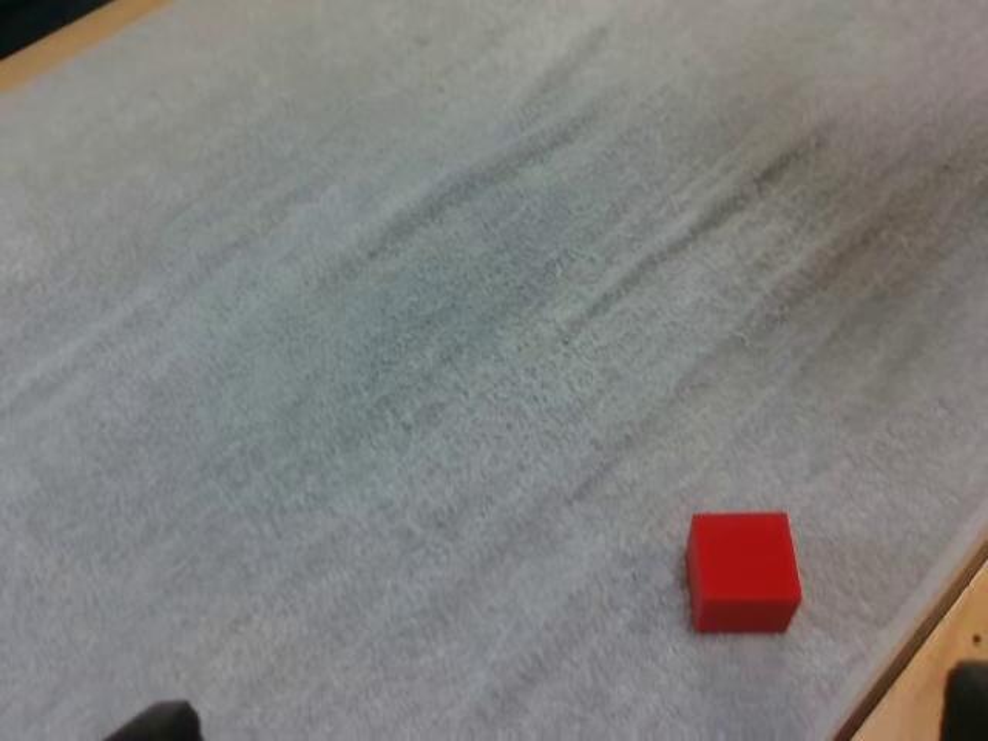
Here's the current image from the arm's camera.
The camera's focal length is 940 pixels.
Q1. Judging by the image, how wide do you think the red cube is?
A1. 4.4 cm

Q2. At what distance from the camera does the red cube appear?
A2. 36.8 cm

